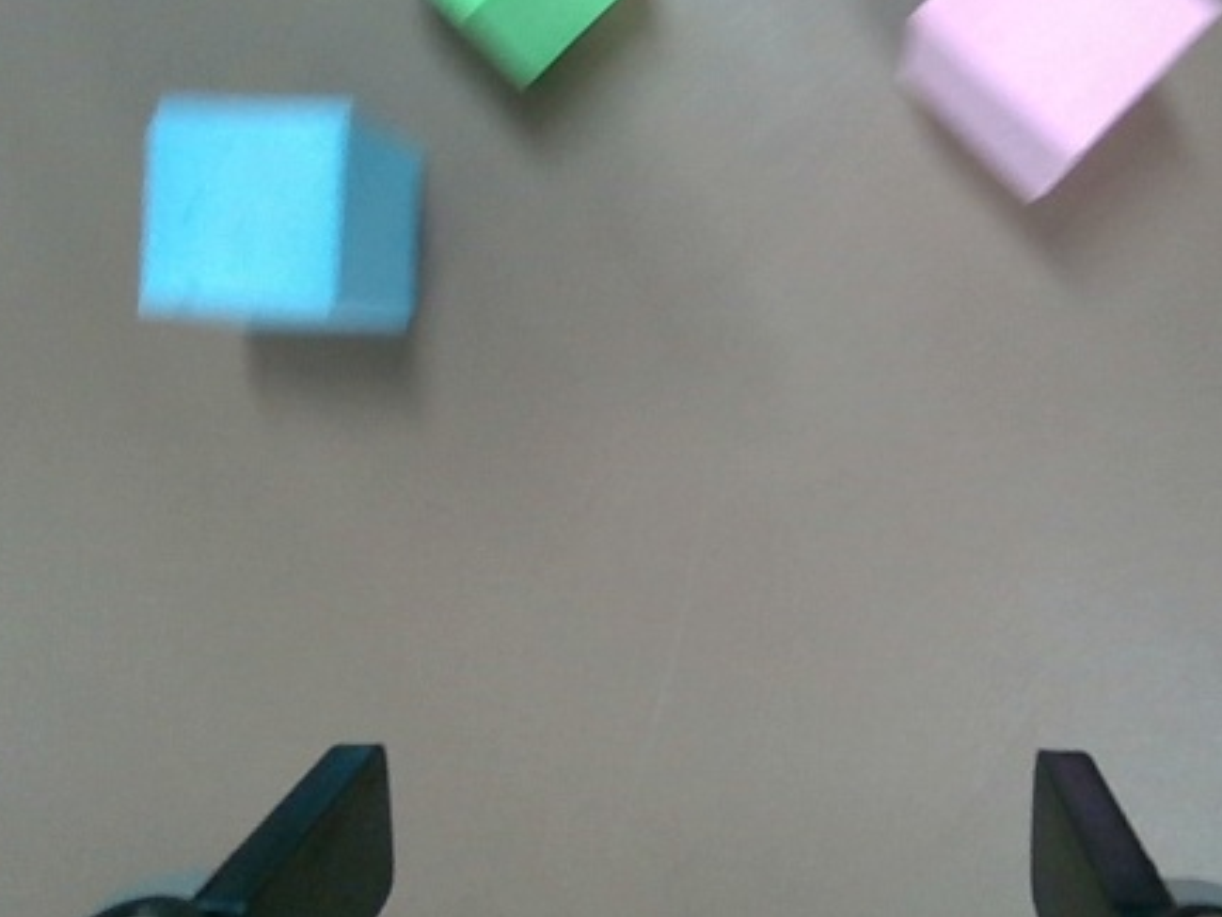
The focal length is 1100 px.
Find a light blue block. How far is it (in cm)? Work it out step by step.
Pixel: (277, 201)
Edge pixels: (145, 208), (419, 220)
Apparent size = sqrt((419 - 145)^2 + (220 - 208)^2) = 274 px
Physical size ≈ 8.2 cm
Depth = focal length * physical size / apparent size = 1100 * 8.2 / 274 = 32.9 cm
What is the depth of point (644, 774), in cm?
37.2
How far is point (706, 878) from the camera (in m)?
0.369
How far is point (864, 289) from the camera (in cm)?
37.1
